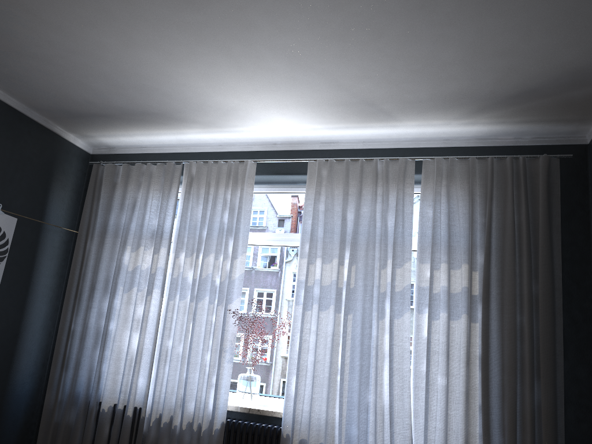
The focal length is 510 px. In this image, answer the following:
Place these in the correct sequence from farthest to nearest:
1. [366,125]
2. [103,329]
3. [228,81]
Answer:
1. [103,329]
2. [366,125]
3. [228,81]

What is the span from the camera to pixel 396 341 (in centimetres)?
353

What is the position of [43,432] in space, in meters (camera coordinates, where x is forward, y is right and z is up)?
(4.14, -2.04, -1.64)

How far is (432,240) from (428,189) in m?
0.41

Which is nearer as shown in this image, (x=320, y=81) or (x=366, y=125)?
(x=320, y=81)

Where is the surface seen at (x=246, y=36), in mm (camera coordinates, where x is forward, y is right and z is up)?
(2934, -283, 1111)

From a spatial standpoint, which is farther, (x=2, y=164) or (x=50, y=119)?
(x=50, y=119)

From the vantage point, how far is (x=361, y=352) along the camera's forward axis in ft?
11.8

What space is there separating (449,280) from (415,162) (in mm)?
1028

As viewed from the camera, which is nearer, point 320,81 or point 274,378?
point 320,81

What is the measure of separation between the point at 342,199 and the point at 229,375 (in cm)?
159

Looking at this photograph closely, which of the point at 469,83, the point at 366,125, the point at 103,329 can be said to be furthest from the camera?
the point at 103,329

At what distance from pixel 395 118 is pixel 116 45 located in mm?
1952

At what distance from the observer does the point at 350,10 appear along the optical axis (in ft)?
8.63

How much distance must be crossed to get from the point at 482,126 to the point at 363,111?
88cm

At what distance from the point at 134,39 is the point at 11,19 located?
0.71 meters

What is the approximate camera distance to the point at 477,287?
11.4 ft

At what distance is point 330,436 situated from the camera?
3.49 metres

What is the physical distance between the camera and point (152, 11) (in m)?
2.80

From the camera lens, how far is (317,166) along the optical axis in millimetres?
4032

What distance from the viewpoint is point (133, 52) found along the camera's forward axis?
3.22 m

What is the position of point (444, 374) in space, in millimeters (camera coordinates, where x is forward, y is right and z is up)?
(3445, 1000, -973)

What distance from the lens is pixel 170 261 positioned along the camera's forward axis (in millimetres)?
4224
